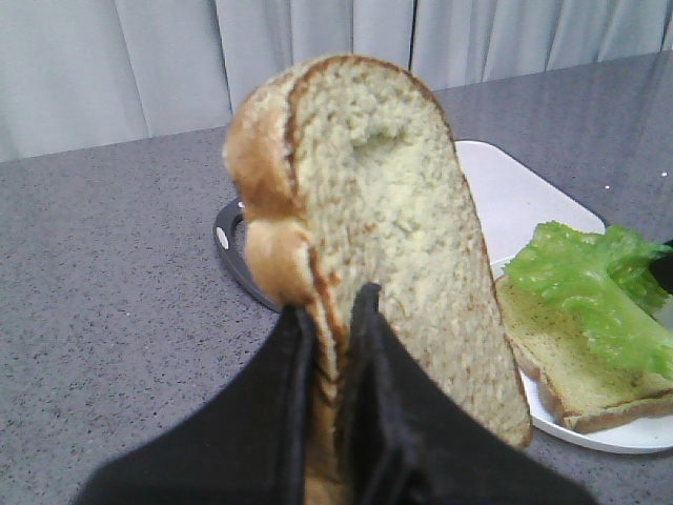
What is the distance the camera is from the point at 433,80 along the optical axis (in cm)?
82.4

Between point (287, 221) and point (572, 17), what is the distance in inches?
35.68

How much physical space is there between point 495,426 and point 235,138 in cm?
13.0

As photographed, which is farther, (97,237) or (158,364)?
(97,237)

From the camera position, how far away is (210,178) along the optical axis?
0.606 meters

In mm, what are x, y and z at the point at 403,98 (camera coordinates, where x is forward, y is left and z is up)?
(160, -20, 40)

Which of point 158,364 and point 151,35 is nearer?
point 158,364

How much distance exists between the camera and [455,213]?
173mm

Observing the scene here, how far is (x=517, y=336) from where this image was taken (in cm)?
36.0

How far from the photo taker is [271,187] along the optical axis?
11.4 cm

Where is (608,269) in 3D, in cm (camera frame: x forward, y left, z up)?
(34.2, -17.8, -2.7)

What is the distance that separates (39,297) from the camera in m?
0.443

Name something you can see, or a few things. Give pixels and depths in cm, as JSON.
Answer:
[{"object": "bread", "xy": [389, 233], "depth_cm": 14.3}]

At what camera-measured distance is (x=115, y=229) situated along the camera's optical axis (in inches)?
20.58

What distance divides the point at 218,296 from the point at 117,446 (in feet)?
0.466

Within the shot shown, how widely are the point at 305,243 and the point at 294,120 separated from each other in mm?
28

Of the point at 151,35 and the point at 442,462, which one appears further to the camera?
the point at 151,35

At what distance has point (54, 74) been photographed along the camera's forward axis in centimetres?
62.6
